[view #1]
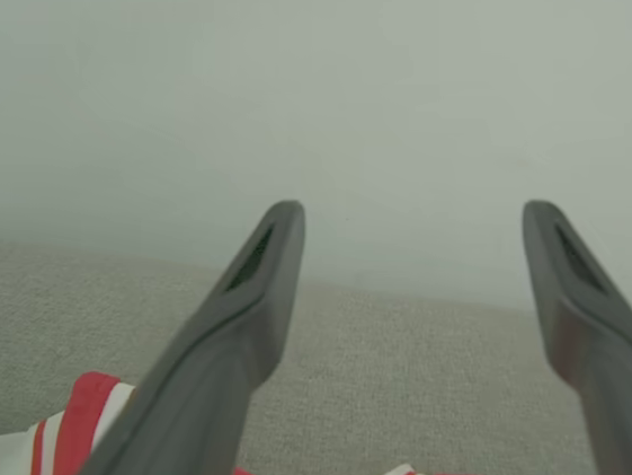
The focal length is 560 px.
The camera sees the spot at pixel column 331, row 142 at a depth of 0.553 m.
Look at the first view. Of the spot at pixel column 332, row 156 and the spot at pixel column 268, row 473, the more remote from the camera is the spot at pixel column 332, row 156.
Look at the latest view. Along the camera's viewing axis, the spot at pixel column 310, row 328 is 0.378 m out.
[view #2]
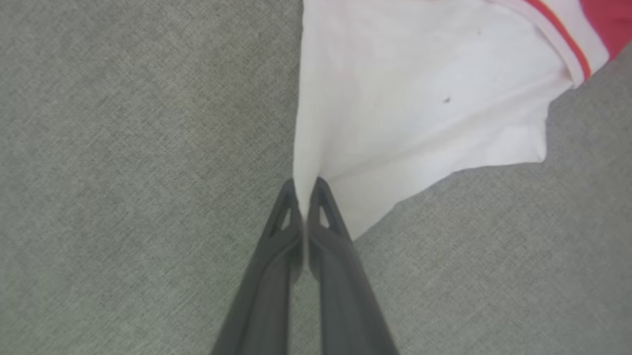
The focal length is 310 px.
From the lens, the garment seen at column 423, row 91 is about 0.145 m away.
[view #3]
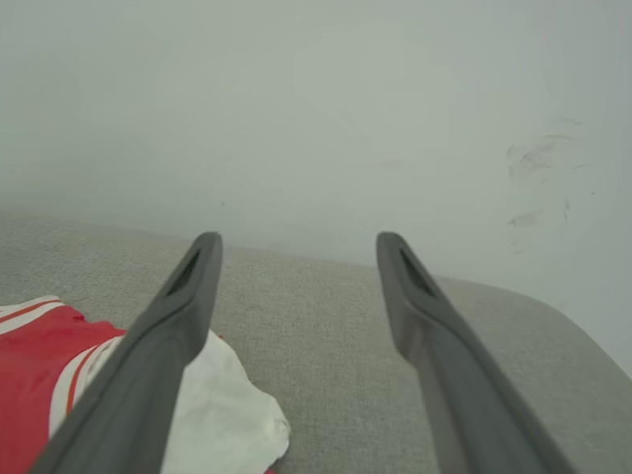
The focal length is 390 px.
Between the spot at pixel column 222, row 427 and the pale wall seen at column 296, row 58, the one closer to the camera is the spot at pixel column 222, row 427.
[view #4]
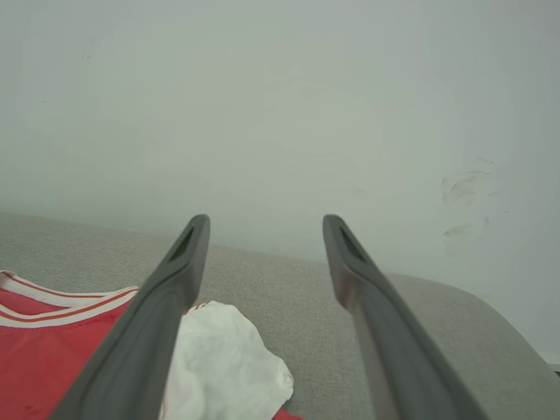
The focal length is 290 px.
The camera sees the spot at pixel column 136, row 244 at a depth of 0.402 m.
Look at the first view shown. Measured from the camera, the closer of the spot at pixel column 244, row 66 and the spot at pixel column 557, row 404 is the spot at pixel column 557, row 404.
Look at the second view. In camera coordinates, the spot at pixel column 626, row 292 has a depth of 0.172 m.
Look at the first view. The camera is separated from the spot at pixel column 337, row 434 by 0.292 m.
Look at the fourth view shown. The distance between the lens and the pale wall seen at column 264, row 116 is 0.520 m.
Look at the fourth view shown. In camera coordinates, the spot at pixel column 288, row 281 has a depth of 0.373 m.
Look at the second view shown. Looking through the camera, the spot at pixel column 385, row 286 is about 0.156 m away.
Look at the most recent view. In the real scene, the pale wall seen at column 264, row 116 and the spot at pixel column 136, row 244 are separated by 0.311 m, point to point.
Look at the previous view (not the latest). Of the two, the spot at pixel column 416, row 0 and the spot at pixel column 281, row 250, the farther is the spot at pixel column 281, row 250.
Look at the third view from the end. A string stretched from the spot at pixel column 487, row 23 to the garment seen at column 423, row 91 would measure 0.043 m.
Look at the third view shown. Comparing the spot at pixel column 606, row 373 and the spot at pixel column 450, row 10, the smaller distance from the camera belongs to the spot at pixel column 606, row 373.
